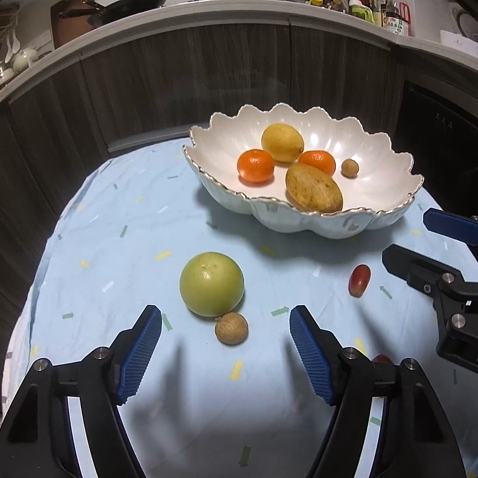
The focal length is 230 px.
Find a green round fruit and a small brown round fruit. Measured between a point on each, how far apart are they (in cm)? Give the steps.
Green round fruit: at (211, 284), depth ≈ 14.6 cm
Small brown round fruit: at (231, 328), depth ≈ 14.4 cm
Offset across the image ≈ 3.3 cm
Depth offset = 14.6 − 14.4 = 0.2 cm
Total distance = √(offset across the image² + depth offset²) = √(3.3² + 0.2²) = 3.3 cm
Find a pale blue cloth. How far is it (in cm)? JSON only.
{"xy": [125, 257], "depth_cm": 21.1}
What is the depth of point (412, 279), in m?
0.086
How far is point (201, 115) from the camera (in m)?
0.575
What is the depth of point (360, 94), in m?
0.495
